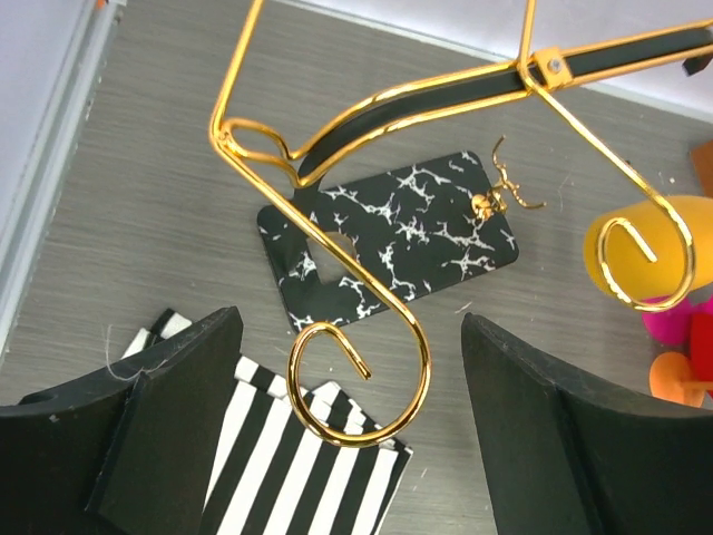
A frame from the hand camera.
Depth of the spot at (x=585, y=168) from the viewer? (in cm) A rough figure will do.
55 cm

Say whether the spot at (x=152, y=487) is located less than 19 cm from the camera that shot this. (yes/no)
yes

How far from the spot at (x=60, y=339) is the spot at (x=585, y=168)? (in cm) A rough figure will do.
61 cm

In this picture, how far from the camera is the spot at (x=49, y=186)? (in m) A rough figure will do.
0.42 m

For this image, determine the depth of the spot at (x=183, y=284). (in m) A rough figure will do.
0.42 m

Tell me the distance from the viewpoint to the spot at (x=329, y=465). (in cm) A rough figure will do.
41 cm

